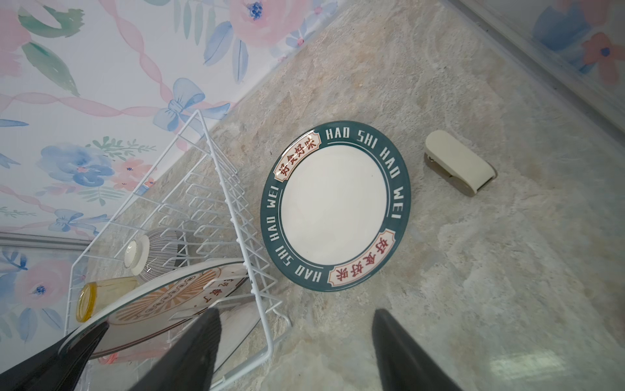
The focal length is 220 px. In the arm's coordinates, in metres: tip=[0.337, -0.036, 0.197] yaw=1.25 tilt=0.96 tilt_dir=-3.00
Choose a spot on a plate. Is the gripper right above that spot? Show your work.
Plate: pixel (335, 204)
Going straight down, the gripper lands at: (383, 297)
Gap right in the image ≈ -0.043 m
Gap up in the image ≈ 0.104 m
Image right, in the arm's axes = (cos(yaw), sin(yaw)) = (cos(1.25), sin(1.25)) = (0.315, 0.949)
Image up, in the arm's axes = (-sin(yaw), cos(yaw)) = (-0.949, 0.315)
Move = gap right × image right + gap up × image up = -0.043 × (0.315, 0.949) + 0.104 × (-0.949, 0.315) = (-0.112, -0.008) m
Target = tip + move = (0.337, -0.036) + (-0.112, -0.008) = (0.225, -0.044) m
Distance to move = √((-0.112)² + (-0.008)²) = 0.112 m
Lined up (within 0.02 m)? 0.112 ≥ 0.02, so no
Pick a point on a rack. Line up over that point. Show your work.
Rack: pixel (200, 207)
Going straight down, the gripper lands at: (383, 297)
Gap right in the image ≈ -0.352 m
Gap up in the image ≈ 0.158 m
Image right, in the arm's axes = (cos(yaw), sin(yaw)) = (cos(1.25), sin(1.25)) = (0.315, 0.949)
Image up, in the arm's axes = (-sin(yaw), cos(yaw)) = (-0.949, 0.315)
Move = gap right × image right + gap up × image up = -0.352 × (0.315, 0.949) + 0.158 × (-0.949, 0.315) = (-0.261, -0.284) m
Target = tip + move = (0.337, -0.036) + (-0.261, -0.284) = (0.076, -0.320) m
Distance to move = √((-0.261)² + (-0.284)²) = 0.386 m
Lined up already (within 0.02 m)? 0.386 ≥ 0.02, so no
